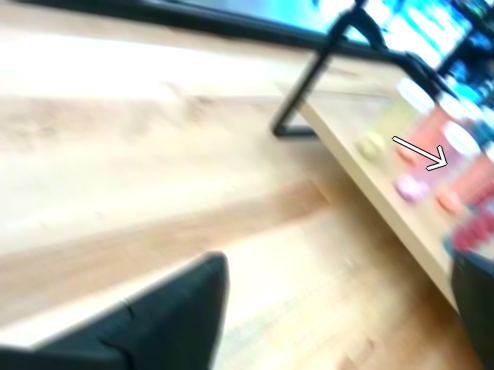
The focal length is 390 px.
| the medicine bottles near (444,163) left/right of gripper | right |
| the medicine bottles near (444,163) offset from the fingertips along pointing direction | 176 millimeters |
